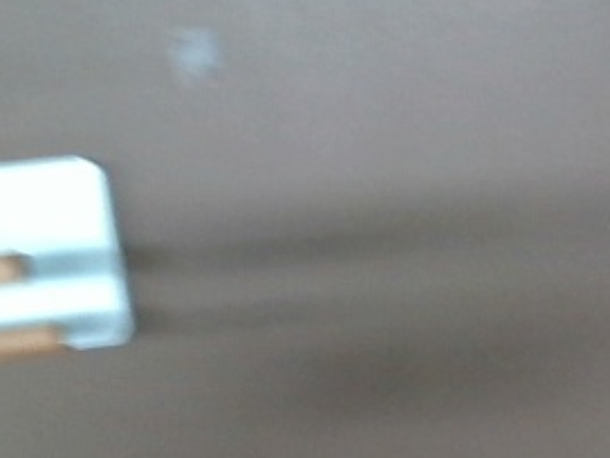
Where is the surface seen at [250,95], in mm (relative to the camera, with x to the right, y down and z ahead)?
(-29, -73, 489)

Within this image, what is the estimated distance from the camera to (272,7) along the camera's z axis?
1.573 feet

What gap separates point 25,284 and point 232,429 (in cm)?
14.4

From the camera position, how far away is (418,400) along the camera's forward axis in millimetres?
512

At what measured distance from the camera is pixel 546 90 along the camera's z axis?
0.474 metres

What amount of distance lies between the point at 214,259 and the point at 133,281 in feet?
0.158

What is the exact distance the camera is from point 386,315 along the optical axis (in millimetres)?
505

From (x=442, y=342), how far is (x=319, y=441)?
9.6 cm

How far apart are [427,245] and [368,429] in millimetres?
117

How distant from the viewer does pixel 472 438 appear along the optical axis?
0.514 m

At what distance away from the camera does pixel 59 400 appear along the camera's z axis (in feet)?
1.740

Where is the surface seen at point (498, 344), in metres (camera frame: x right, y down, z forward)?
(0.115, 0.068, 0.502)

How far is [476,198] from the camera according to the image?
1.600ft

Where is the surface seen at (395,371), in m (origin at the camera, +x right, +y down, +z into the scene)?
(0.054, 0.084, 0.510)

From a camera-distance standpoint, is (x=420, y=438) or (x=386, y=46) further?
(x=420, y=438)

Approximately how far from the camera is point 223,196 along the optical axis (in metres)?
0.500

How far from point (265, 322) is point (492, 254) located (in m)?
0.137

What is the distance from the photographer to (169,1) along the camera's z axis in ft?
1.587

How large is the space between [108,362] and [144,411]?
0.118ft

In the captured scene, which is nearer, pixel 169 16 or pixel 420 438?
pixel 169 16
